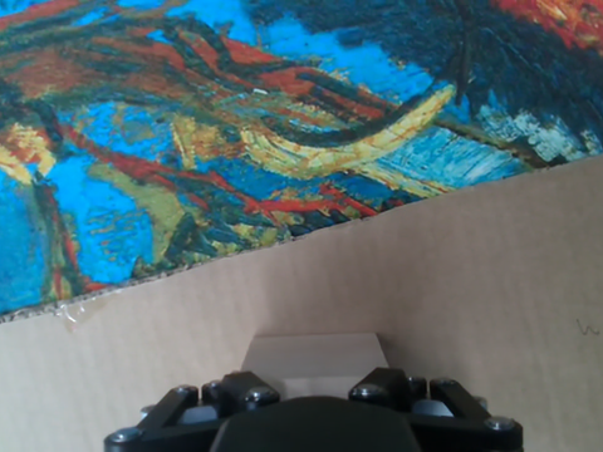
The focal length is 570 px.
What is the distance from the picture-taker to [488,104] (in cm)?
26.9

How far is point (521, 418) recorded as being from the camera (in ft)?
0.90

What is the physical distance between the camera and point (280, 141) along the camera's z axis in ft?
0.89

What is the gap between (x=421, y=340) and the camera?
271 millimetres

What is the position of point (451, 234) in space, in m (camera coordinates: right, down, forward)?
(0.072, 0.004, 0.269)

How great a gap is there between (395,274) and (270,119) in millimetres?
95

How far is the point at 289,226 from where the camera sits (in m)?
0.27

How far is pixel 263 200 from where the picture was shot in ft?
0.90

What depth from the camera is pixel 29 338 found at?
0.28 metres

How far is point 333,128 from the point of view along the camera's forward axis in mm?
271

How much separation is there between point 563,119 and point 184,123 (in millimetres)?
182

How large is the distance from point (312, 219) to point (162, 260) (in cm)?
7.5

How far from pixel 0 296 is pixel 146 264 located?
0.07 metres

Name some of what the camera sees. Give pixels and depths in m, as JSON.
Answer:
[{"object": "block", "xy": [313, 354], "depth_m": 0.219}, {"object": "board", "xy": [521, 289], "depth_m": 0.269}]

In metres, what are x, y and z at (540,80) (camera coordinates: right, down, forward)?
(0.115, -0.070, 0.268)
